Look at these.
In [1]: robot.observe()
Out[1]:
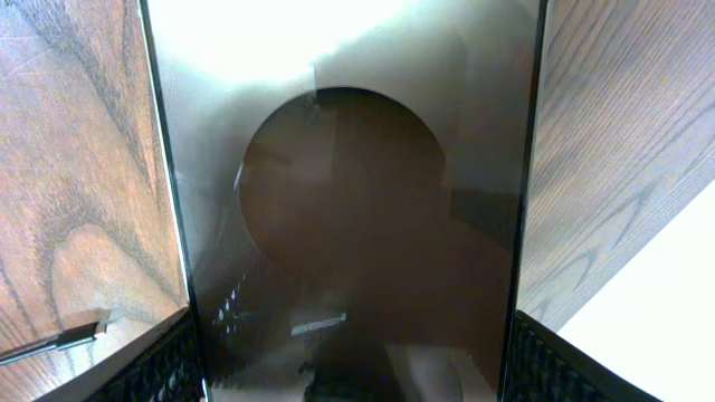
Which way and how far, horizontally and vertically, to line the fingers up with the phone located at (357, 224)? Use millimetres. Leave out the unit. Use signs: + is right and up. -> (1, 33)
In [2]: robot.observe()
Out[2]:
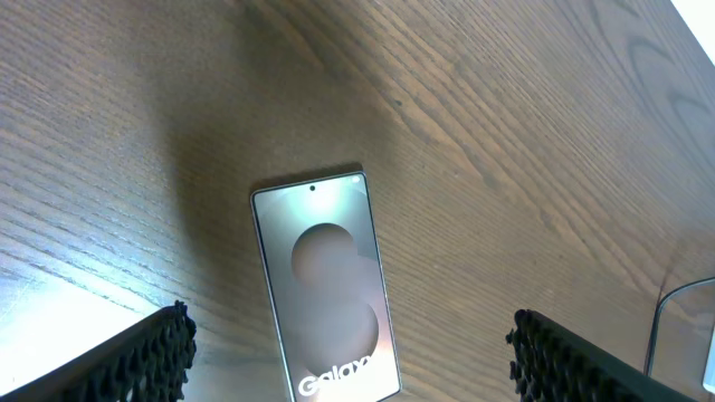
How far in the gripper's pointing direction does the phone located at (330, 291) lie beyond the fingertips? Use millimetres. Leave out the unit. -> 119
